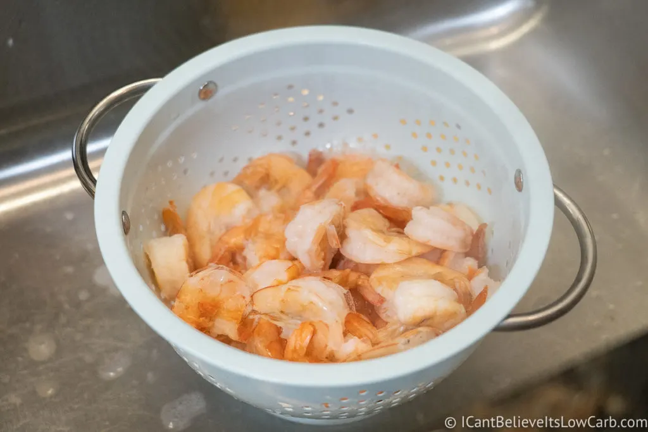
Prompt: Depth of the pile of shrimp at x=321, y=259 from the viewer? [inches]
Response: Approximately 19.5 in

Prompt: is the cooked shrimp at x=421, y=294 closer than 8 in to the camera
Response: No

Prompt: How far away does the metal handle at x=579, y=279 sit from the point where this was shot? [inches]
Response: Approximately 17.9 in

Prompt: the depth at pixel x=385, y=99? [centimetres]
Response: Approximately 53.5 cm

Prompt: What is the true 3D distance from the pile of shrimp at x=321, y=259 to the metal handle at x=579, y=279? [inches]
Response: Approximately 5.4 in

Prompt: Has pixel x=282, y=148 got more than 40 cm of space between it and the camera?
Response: Yes

